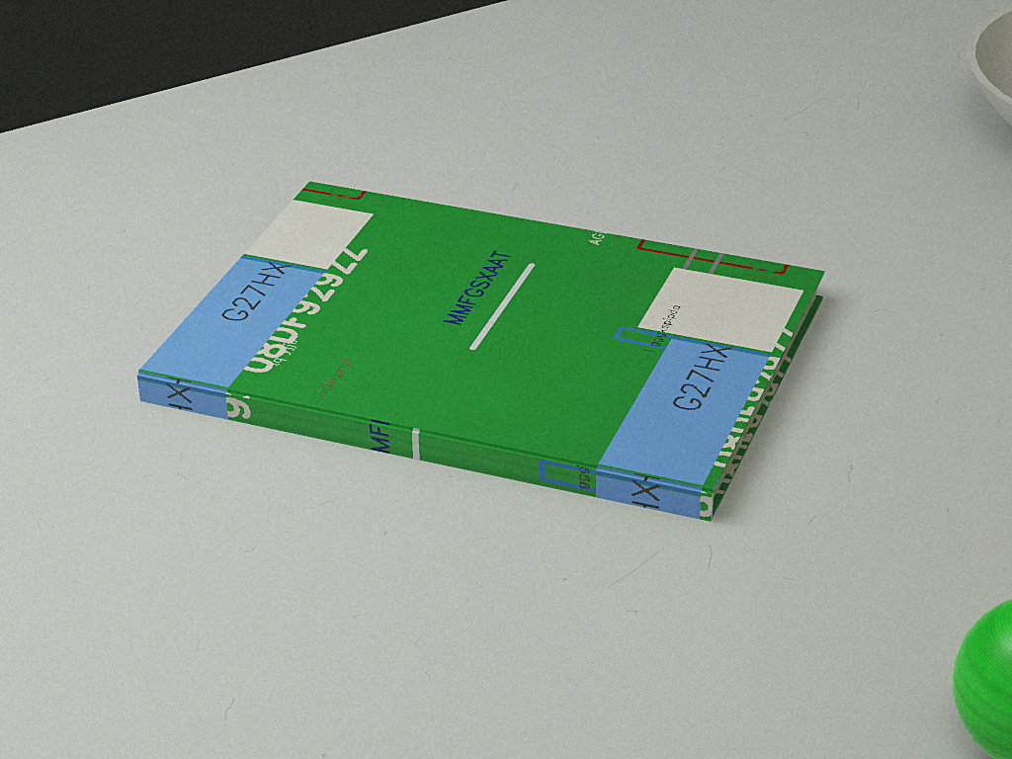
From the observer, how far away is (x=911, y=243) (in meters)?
0.77

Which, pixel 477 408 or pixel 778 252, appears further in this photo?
pixel 778 252

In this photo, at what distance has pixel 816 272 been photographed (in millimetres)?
735

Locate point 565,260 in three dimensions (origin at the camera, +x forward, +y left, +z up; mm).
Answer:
(744, -19, 38)

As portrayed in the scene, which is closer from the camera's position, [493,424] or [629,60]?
[493,424]

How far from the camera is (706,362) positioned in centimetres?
69.5

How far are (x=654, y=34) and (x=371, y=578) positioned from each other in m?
0.34

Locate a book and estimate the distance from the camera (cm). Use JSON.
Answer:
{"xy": [494, 346], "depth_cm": 70.4}

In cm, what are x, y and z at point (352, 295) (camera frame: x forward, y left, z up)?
(73.0, 4.8, 2.6)

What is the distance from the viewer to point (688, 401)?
2.224ft

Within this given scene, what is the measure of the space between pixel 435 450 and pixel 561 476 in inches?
1.51

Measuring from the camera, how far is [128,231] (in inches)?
30.91

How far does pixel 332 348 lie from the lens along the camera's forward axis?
0.70m

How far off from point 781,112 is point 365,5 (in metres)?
1.63

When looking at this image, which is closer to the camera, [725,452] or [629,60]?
[725,452]

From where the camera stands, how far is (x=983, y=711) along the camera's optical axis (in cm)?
54.6

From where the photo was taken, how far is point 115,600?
625mm

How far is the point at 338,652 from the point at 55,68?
5.924 ft
